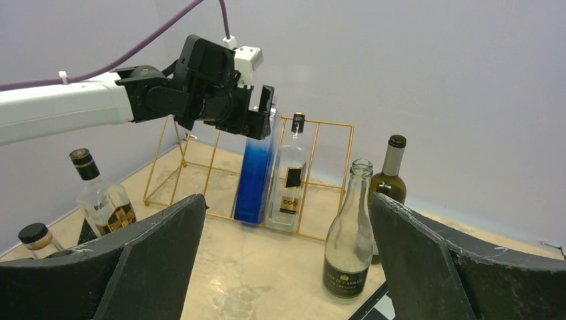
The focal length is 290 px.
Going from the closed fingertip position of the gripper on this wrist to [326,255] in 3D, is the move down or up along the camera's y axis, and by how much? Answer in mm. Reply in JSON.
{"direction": "down", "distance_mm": 133}

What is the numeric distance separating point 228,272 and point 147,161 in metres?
0.582

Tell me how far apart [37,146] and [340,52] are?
2.507ft

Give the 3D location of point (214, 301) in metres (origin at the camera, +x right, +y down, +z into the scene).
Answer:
(-0.143, 0.264, 0.555)

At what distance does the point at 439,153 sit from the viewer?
2.271ft

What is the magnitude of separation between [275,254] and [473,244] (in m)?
0.594

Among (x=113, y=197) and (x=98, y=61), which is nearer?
(x=113, y=197)

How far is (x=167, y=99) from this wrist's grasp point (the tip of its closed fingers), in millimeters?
318

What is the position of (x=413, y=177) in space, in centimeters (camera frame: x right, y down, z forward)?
(32.6, 3.6, 75.5)

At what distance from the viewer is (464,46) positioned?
56.9 cm

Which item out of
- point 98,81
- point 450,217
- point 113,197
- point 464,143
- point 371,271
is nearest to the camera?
point 98,81

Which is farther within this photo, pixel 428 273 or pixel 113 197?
pixel 113 197

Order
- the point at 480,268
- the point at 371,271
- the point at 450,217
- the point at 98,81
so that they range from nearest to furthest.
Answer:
the point at 480,268 < the point at 98,81 < the point at 371,271 < the point at 450,217

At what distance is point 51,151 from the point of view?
723 mm

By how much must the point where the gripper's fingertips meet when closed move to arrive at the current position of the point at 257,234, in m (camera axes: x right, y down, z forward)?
(-0.072, 0.141, 0.542)

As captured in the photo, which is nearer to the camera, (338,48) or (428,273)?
(428,273)

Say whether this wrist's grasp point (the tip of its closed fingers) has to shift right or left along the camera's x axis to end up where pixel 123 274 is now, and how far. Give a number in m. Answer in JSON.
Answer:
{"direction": "left", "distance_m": 0.045}

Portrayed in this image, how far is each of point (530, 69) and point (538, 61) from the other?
0.017m

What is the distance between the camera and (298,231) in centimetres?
68.3

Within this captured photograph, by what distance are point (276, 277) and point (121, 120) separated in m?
0.414

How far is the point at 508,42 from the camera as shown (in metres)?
0.534

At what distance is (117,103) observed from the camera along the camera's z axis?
0.359 metres

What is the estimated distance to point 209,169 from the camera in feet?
2.750

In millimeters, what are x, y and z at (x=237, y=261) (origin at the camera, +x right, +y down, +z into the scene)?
(-110, 212, 626)

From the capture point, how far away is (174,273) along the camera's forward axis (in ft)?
0.372

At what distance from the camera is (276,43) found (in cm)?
75.4

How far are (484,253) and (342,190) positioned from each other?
0.699 metres
